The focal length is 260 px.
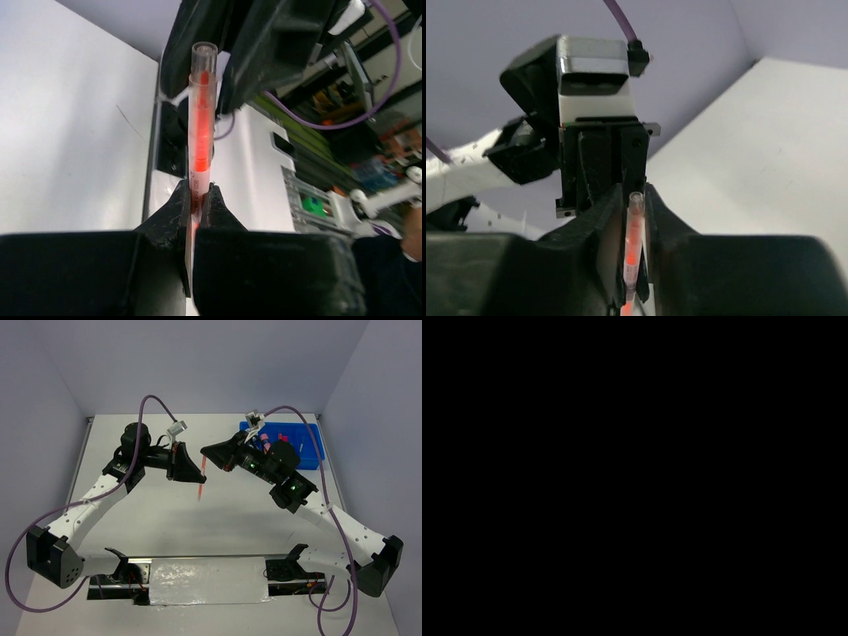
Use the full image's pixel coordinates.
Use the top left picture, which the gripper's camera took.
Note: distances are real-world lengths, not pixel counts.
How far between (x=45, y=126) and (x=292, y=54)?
440mm

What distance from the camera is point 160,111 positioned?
2.044 ft

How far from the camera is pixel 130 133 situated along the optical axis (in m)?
0.546

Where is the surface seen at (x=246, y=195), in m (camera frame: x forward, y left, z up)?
(0.720, -0.098, -0.098)

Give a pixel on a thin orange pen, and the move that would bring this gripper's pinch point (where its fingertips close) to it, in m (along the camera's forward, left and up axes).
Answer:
[201, 118], offset (-0.047, -0.002, 0.033)

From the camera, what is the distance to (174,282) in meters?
0.063

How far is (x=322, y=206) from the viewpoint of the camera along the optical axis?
0.983m

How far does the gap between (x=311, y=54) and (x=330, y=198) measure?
101.5cm

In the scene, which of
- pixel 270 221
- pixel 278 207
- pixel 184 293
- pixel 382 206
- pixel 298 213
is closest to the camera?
pixel 184 293

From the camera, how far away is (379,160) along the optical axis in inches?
161.53

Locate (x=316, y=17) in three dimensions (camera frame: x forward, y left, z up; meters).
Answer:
(0.124, -0.051, 0.069)

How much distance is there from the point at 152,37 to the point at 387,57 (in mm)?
3773

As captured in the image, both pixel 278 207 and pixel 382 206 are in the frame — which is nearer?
pixel 278 207

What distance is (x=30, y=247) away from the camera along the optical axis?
0.108 feet

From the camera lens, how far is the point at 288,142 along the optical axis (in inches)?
40.85

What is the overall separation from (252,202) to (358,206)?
52.8 cm

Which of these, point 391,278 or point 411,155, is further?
point 411,155

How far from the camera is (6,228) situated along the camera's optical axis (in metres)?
0.339
